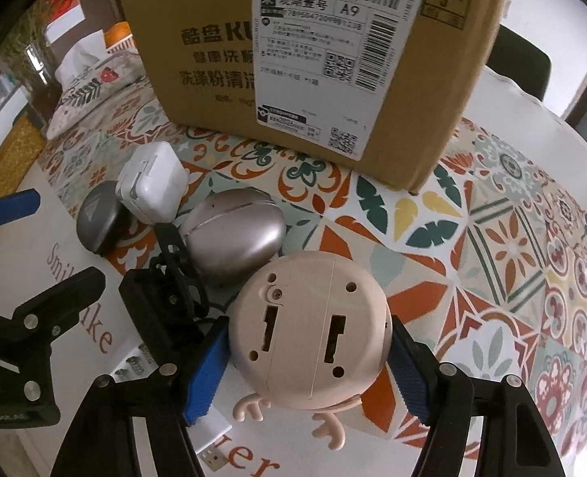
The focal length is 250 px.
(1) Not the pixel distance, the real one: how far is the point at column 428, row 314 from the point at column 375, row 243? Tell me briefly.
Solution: Around 0.053 m.
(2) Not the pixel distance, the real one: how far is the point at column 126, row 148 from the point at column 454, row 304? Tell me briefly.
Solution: Around 0.321 m.
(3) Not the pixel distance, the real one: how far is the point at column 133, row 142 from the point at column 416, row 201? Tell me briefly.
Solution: Around 0.274 m.
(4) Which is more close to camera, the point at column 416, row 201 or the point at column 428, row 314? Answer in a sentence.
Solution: It looks like the point at column 428, row 314 is nearer.
